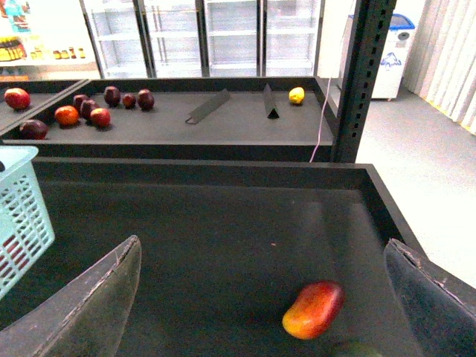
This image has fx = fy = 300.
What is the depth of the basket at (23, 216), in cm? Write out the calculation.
Actual span ≈ 23.4 cm
Opposite edges: (27, 146), (27, 271)
Apparent span = 271 - 146 = 125 px
Depth = focal length · actual span / apparent span = 300 · 23.4 / 125 = 56.2 cm
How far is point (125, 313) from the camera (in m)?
0.09
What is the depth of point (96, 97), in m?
1.48
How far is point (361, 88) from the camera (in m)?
0.68
